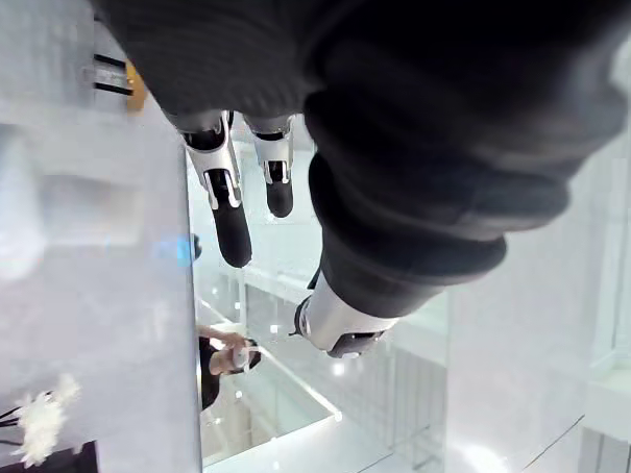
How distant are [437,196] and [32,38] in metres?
0.413

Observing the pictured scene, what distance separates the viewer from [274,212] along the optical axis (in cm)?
16.2

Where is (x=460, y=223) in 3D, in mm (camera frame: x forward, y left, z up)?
(61, -28, 2)

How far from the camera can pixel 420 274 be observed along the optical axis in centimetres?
7.6

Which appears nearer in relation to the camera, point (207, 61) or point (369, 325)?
point (207, 61)

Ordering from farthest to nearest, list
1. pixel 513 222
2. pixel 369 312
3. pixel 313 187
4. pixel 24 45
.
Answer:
pixel 24 45
pixel 369 312
pixel 313 187
pixel 513 222

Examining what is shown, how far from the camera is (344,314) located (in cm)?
12.1

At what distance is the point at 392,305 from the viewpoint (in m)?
0.102

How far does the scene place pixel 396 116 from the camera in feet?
0.189

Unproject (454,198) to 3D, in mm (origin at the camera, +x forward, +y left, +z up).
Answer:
(56, -25, 7)

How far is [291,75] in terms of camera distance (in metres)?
0.070

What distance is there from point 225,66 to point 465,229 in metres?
0.062

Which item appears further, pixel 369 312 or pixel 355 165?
pixel 369 312

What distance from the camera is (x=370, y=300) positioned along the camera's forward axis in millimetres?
102

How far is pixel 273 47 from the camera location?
0.063 m

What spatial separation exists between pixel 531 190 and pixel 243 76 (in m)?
0.063

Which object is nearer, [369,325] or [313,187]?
[313,187]

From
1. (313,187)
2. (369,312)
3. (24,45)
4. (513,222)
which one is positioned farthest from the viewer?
(24,45)

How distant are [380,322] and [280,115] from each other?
80 millimetres

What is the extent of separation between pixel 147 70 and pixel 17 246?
1.098 feet

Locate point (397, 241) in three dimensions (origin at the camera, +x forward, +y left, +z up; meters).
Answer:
(0.073, -0.019, -0.001)

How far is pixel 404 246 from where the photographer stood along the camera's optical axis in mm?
73
